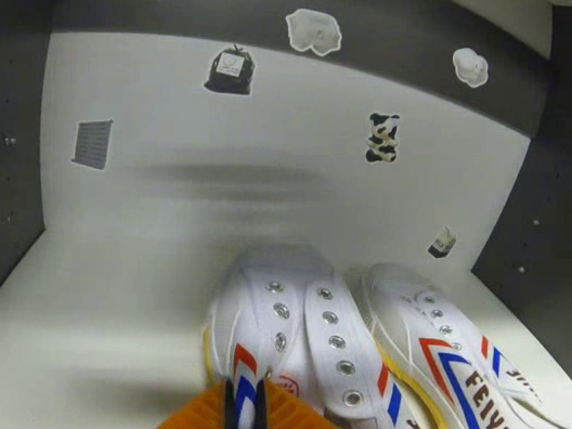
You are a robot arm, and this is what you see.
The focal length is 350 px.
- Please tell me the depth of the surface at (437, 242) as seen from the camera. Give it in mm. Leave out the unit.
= 375
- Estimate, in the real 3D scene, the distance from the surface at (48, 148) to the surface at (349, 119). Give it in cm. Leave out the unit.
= 25.2
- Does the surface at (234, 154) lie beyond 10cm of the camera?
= Yes
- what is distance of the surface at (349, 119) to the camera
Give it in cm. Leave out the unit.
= 28.0
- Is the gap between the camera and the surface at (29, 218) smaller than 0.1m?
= No
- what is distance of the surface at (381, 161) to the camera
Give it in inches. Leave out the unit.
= 12.1
